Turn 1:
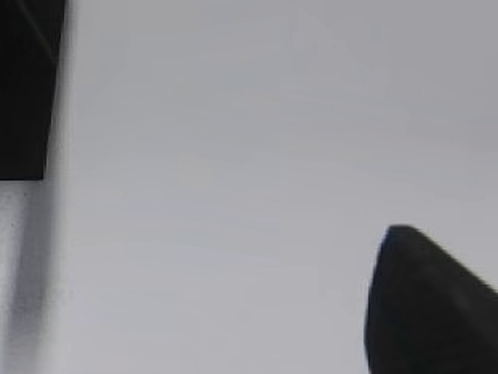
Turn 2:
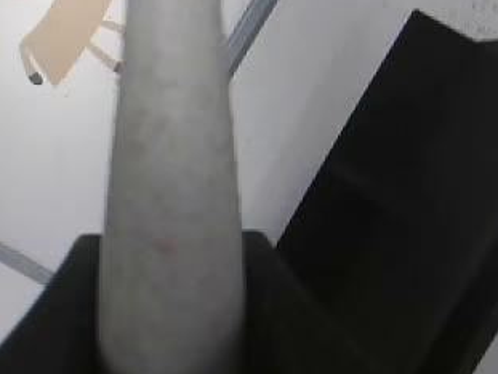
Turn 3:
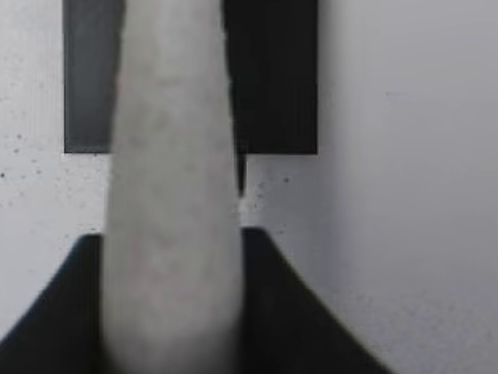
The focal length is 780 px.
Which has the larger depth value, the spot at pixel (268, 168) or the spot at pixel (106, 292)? The spot at pixel (268, 168) is more distant.
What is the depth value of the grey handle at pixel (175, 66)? Looks like 99 mm.
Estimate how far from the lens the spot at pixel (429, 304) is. About 251 mm.
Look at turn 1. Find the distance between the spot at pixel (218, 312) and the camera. 363 mm.
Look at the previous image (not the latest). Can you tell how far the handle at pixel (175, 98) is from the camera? About 96 mm.
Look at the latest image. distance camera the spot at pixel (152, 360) 89 mm or so.
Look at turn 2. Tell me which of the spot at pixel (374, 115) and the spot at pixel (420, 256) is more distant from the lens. I think the spot at pixel (374, 115).
